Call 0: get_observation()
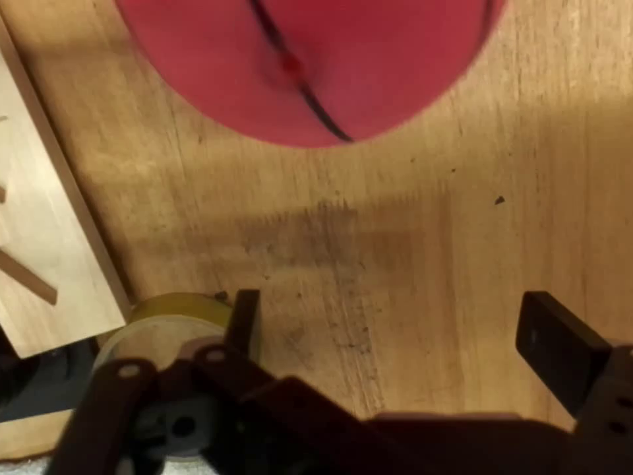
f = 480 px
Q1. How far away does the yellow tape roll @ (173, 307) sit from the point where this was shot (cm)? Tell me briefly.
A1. Maybe 22.2 cm.

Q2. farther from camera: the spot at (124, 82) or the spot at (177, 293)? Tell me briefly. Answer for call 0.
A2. The spot at (177, 293).

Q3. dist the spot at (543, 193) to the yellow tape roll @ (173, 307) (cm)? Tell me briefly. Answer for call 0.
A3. Close to 18.3 cm.

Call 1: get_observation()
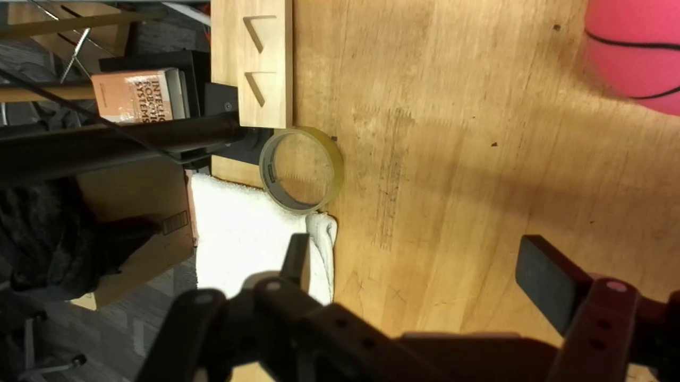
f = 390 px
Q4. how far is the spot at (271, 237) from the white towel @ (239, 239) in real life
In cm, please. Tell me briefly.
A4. They're about 4.6 cm apart.

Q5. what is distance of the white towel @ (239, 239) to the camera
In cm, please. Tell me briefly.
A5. Somewhere near 44.1 cm.

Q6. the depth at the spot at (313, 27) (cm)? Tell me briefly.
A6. Somewhere near 35.1 cm.

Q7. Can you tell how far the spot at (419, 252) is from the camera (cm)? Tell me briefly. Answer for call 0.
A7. Looks like 23.9 cm.

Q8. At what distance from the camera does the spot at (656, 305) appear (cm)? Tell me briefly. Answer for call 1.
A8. I'd estimate 11.5 cm.

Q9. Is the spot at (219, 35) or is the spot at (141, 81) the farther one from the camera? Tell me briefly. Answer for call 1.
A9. It's the spot at (141, 81).

